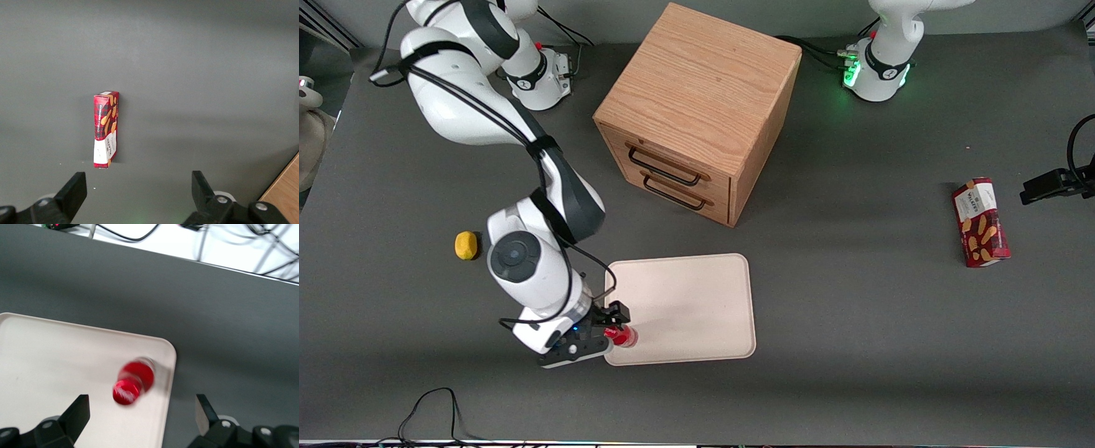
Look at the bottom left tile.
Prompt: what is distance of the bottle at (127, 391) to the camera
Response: Depth: 18.8 centimetres.

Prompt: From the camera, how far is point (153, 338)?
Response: That's 35.6 centimetres.

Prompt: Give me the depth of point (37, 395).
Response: I'd say 35.7 centimetres.

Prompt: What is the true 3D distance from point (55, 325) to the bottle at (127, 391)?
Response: Straight line: 25.9 centimetres.

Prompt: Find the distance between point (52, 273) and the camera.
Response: That's 37.1 centimetres.

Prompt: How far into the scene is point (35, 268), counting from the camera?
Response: I'd estimate 37.2 centimetres.

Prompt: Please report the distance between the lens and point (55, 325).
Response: Around 36.5 centimetres.

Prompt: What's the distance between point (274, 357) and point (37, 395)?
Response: ~47.7 centimetres

